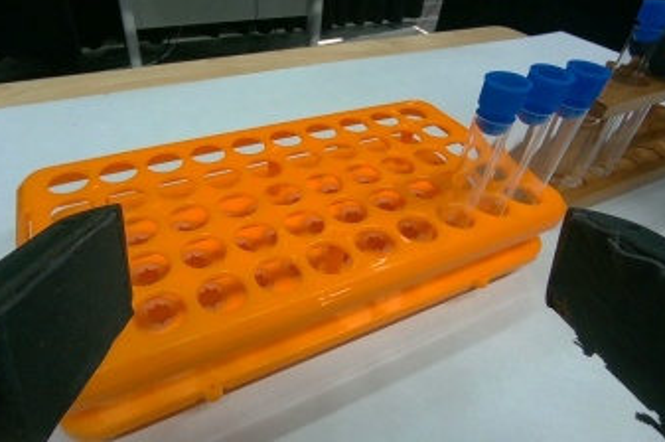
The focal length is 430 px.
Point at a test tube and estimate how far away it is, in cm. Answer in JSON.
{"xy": [506, 89], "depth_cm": 15.0}
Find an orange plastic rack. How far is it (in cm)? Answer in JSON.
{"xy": [296, 249], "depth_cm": 17.6}
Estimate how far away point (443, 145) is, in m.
0.25
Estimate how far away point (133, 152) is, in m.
0.22
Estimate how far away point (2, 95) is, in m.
0.40
